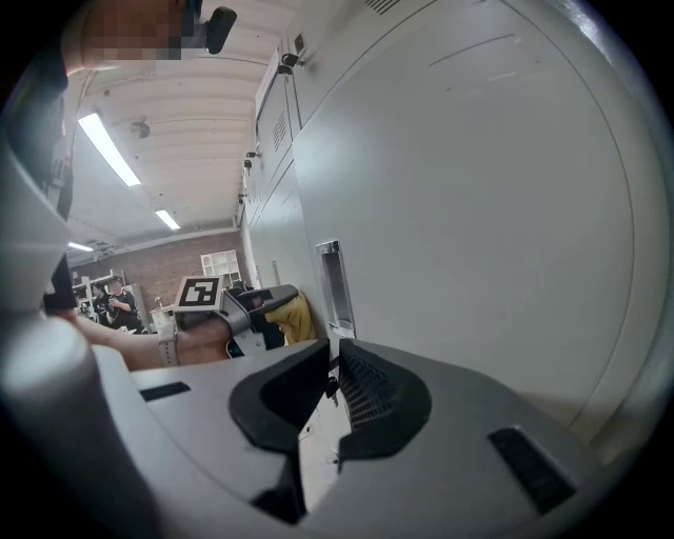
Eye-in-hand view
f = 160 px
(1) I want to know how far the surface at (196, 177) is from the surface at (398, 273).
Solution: 325.9 centimetres
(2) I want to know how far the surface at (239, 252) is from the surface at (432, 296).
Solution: 450.4 centimetres
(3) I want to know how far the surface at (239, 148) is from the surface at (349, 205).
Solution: 258.9 centimetres
